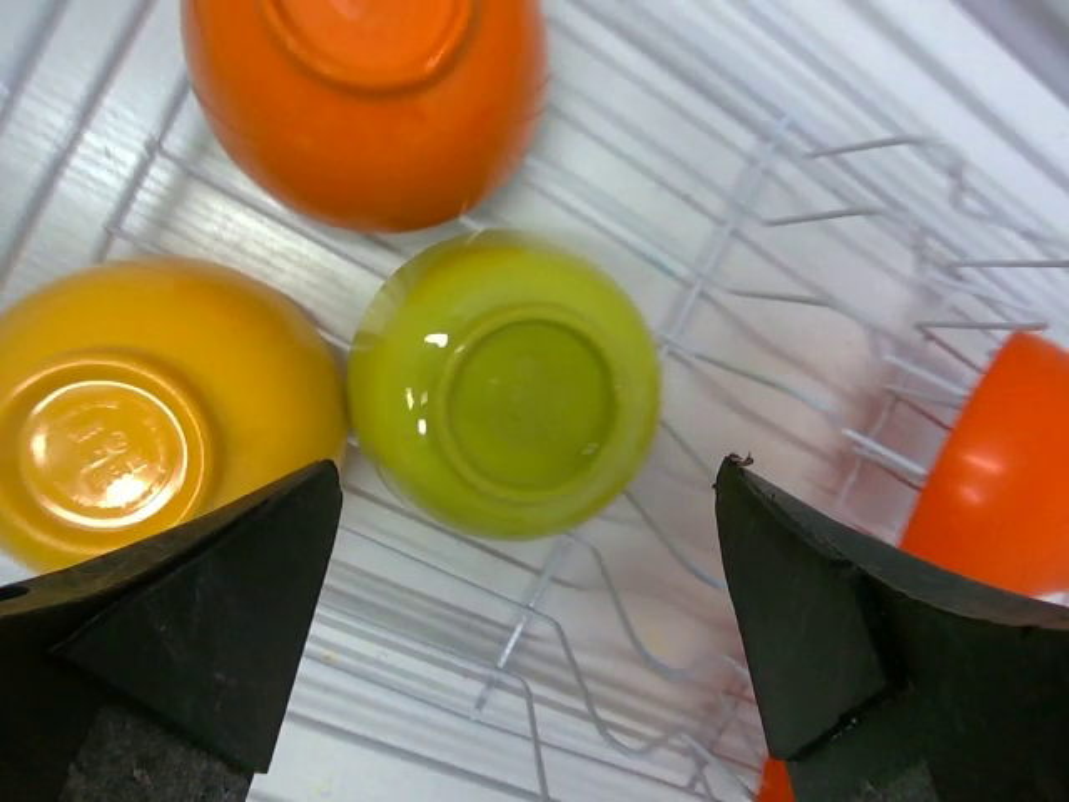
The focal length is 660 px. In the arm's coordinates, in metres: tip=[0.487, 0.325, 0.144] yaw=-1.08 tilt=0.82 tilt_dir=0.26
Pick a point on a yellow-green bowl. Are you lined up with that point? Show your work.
Yellow-green bowl: at (510, 381)
Going straight down, the gripper lands at: (495, 447)
Offset right in the image ~ 0.005 m
Offset up in the image ~ 0.019 m
Image right, in the arm's axes = (cos(yaw), sin(yaw)) = (cos(-1.08), sin(-1.08)) = (0.471, -0.882)
Image up, in the arm's axes = (-sin(yaw), cos(yaw)) = (0.882, 0.471)
Move = offset right * image right + offset up * image up = 0.005 * (0.471, -0.882) + 0.019 * (0.882, 0.471) = (0.019, 0.005) m
Goal = tip + move = (0.487, 0.325) + (0.019, 0.005) = (0.506, 0.330) m
Distance to move = sqrt(0.019**2 + 0.005**2) = 0.01965 m
Lined up (within 0.02 m)? 0.01965 < 0.02, so yes
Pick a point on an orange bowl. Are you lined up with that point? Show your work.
Orange bowl: at (368, 101)
Going straight down, the gripper lands at: (495, 447)
Offset right in the image ~ -0.034 m
Offset up in the image ~ 0.095 m
Image right, in the arm's axes = (cos(yaw), sin(yaw)) = (cos(-1.08), sin(-1.08)) = (0.471, -0.882)
Image up, in the arm's axes = (-sin(yaw), cos(yaw)) = (0.882, 0.471)
Move = offset right * image right + offset up * image up = -0.034 * (0.471, -0.882) + 0.095 * (0.882, 0.471) = (0.068, 0.075) m
Goal = tip + move = (0.487, 0.325) + (0.068, 0.075) = (0.555, 0.400) m
Distance to move = sqrt(0.068**2 + 0.075**2) = 0.101 m
Lined up (within 0.02 m)? 0.101 >= 0.02, so no
